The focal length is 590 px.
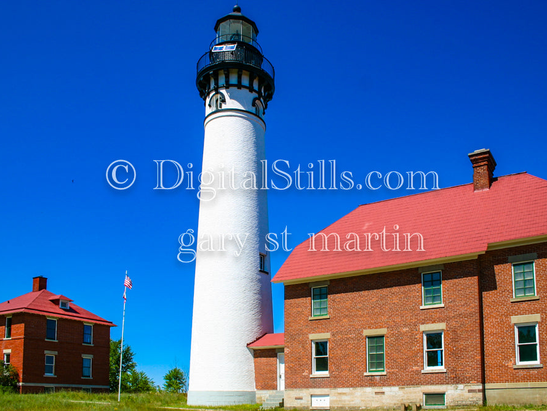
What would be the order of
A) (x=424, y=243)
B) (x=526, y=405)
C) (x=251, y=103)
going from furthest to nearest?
(x=251, y=103) → (x=424, y=243) → (x=526, y=405)

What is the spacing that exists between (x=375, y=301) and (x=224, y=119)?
13.5 m

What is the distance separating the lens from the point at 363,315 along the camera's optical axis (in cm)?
2508

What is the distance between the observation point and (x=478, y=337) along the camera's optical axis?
2217cm

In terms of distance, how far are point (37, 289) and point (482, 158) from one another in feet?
109

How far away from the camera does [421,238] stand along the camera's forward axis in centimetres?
2506

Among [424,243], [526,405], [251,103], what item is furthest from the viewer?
[251,103]

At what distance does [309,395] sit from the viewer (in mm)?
25641

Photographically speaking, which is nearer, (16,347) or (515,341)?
(515,341)

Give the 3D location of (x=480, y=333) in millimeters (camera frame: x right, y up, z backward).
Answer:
(7840, -4853, -22290)

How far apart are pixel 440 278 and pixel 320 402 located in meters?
7.44

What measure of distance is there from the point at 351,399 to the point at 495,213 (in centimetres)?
972

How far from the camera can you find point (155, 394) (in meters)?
36.1

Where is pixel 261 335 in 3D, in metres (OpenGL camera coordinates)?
(-0.63, -6.64, -30.18)

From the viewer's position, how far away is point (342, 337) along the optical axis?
25.4 meters

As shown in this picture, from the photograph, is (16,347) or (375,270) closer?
(375,270)

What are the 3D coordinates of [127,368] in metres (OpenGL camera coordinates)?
(-15.30, -17.05, -62.11)

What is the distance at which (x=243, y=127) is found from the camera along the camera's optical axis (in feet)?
107

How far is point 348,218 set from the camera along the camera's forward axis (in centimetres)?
2932

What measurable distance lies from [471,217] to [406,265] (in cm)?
354

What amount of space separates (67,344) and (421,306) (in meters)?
27.4

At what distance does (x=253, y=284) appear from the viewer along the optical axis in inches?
1203

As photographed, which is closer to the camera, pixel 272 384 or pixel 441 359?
pixel 441 359
